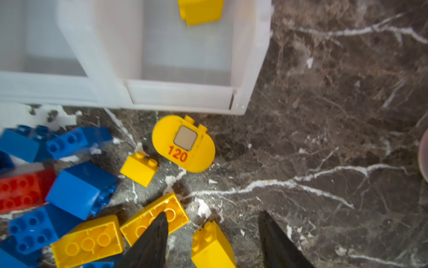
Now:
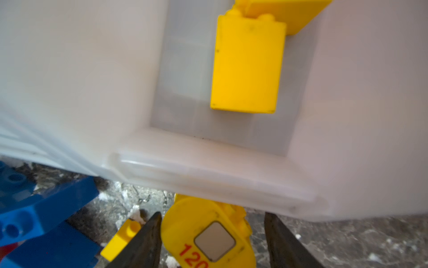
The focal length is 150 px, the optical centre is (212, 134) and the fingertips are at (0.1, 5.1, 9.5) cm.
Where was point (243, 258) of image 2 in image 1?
[205, 142]
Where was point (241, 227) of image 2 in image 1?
[200, 126]
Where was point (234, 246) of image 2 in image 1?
[197, 136]
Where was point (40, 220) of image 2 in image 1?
[85, 136]
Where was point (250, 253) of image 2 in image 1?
[207, 137]
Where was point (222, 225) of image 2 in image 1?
[186, 126]
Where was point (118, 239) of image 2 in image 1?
[131, 159]
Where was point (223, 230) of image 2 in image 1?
[188, 129]
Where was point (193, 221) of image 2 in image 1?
[169, 130]
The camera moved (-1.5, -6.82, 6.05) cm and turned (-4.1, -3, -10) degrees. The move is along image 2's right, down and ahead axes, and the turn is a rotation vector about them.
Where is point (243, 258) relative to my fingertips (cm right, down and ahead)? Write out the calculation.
Match in image 1: (205, 142)
Lens distortion: small
With the camera's turn undone = (205, 142) rotated by (4.1, 3, 10) degrees = (212, 131)
Shift in y = 131 - 258 = -127 px
Pixels from centre = 131 - 134 = -3 px
Depth = (focal length * move down - pixels from centre * move ahead) / shift = (150 * (-6.82) - (-3) * 6.05) / (-127) = (-1023 - (-18.15)) / (-127) = -1004.85 / (-127) = 7.9 cm
Right of the camera ≈ 1.7 cm
Down from the camera ≈ 6.1 cm
Offset = (right, down, depth) - fingertips = (1.7, 6.1, 7.9) - (0.1, 5.1, 9.5) = (1.6, 1.0, -1.6) cm
Between the fingers? yes
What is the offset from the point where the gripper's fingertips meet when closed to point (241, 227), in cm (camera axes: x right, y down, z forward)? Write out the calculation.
Match in image 1: (200, 126)
Lens distortion: small
With the camera's turn undone = (200, 126) rotated by (4.1, 3, 10) degrees = (210, 114)
Shift in y = 114 - 227 = -113 px
Pixels from centre = 114 - 134 = -20 px
Depth = (focal length * move down - pixels from centre * move ahead) / shift = (150 * (-6.82) - (-20) * 6.05) / (-113) = (-1023 - (-121)) / (-113) = -902 / (-113) = 8.0 cm
Right of the camera ≈ 1.6 cm
Down from the camera ≈ 4.6 cm
Offset = (right, down, depth) - fingertips = (1.6, 4.6, 8.0) - (0.1, 5.1, 9.5) = (1.5, -0.5, -1.5) cm
Between the fingers? maybe
